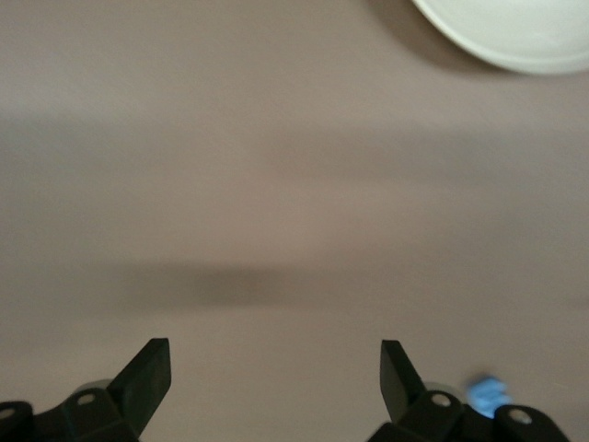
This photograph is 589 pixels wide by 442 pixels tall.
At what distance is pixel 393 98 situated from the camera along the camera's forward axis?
0.210 m

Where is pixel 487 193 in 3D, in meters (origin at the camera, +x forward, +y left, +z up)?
(0.232, -0.124, 0.020)

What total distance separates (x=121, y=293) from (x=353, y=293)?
151 mm

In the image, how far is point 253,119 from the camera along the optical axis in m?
0.206

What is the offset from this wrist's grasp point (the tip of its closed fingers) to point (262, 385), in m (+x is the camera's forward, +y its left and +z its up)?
(0.088, 0.014, -0.052)

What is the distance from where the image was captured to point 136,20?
18.7 centimetres

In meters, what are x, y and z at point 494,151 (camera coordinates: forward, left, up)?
(0.225, -0.125, 0.047)

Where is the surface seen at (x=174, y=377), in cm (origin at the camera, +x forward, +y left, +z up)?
(24.4, 8.5, -10.5)

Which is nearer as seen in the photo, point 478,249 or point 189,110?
point 189,110

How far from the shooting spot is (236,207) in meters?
0.218

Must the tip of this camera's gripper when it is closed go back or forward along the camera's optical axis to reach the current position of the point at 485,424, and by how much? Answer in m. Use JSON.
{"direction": "back", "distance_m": 0.064}

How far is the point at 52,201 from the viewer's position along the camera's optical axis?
0.678ft

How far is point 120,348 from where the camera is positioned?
0.235 metres

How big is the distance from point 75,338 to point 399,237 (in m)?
0.221

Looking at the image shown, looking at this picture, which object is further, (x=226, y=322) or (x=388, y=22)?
(x=226, y=322)

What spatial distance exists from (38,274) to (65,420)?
0.156 metres

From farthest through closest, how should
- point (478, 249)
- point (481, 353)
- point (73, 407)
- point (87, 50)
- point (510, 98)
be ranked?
1. point (481, 353)
2. point (478, 249)
3. point (510, 98)
4. point (87, 50)
5. point (73, 407)

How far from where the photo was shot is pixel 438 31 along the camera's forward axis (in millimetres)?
203

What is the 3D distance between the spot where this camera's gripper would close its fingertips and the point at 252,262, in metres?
0.077

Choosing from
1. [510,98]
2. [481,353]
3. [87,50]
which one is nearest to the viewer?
[87,50]

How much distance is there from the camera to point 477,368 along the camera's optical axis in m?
0.267

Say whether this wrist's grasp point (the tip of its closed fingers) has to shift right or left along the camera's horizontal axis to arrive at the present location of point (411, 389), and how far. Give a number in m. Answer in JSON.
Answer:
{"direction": "right", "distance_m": 0.047}

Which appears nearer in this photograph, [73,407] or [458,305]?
[73,407]

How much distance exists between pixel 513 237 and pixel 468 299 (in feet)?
0.173

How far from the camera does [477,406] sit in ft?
0.881

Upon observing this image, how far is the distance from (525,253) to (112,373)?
0.294 meters

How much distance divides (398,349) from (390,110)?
0.139m
